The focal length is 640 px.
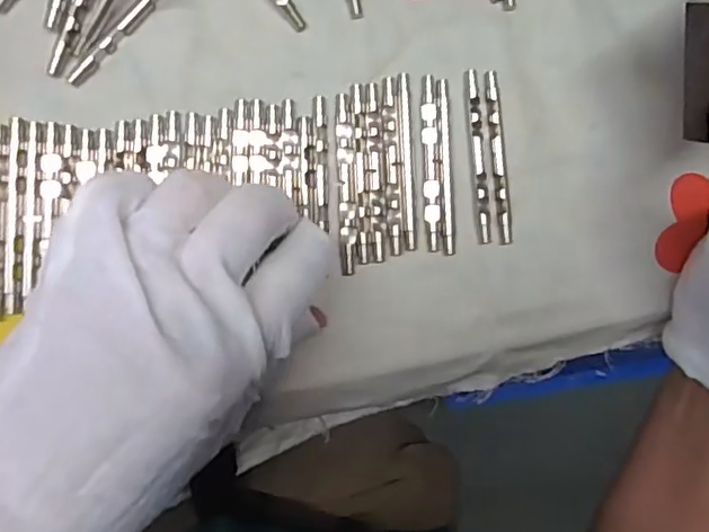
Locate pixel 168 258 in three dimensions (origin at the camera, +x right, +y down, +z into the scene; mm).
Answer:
(-50, -3, 176)

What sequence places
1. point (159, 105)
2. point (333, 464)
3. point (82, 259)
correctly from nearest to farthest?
point (82, 259), point (159, 105), point (333, 464)

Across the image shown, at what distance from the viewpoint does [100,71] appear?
0.756ft

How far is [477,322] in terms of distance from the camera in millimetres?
257

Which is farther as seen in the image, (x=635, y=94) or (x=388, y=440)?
(x=388, y=440)

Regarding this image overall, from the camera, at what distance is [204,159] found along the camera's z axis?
9.25 inches

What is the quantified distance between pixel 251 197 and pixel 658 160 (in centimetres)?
17.6

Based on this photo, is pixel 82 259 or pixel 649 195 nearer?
pixel 82 259

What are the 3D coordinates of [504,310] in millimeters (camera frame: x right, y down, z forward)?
(59, 16, 258)

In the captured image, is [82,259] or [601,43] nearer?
[82,259]

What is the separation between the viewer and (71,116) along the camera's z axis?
228 mm

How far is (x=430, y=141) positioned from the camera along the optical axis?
0.808ft

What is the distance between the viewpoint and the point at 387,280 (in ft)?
0.821

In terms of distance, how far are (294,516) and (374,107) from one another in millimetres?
256

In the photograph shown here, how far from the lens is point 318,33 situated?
24.0 cm

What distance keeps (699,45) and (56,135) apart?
0.733ft

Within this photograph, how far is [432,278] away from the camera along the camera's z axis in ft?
0.829

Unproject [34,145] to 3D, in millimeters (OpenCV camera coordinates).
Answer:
(-115, -44, 227)

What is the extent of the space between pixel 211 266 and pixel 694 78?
0.548 feet

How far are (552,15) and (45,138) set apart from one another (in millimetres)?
204

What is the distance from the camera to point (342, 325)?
0.251 metres

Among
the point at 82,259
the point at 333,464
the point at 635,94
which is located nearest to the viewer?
the point at 82,259

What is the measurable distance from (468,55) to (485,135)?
0.033 m
